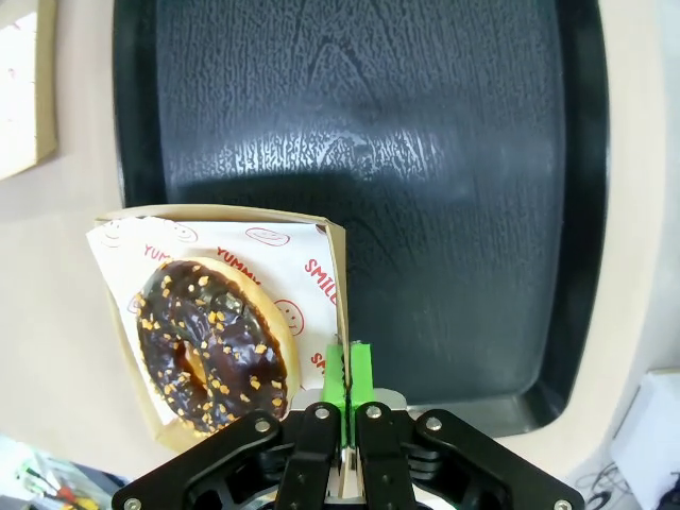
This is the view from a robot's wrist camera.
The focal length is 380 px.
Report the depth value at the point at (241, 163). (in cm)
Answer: Approximately 21.6 cm.
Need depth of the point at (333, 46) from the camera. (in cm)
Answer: Approximately 19.3 cm.
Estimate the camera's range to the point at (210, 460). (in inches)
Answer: Approximately 3.2 in.
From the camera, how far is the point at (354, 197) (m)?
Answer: Approximately 0.220 m.
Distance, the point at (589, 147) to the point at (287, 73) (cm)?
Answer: Approximately 18.3 cm.
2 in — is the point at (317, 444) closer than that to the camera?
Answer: No.
